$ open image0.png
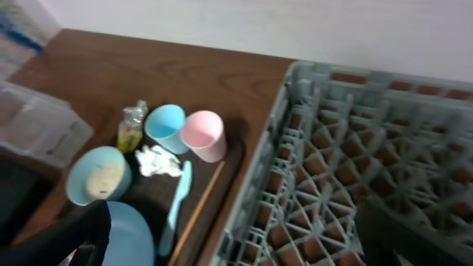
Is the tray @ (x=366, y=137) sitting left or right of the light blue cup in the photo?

right

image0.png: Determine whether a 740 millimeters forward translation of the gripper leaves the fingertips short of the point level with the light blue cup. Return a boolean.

false

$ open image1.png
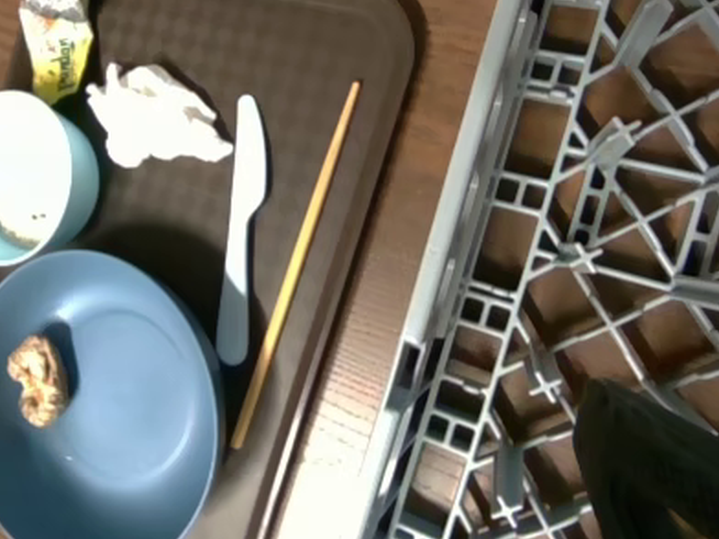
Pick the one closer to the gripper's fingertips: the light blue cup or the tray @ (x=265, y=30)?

tray

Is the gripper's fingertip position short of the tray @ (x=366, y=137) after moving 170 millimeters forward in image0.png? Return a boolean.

true

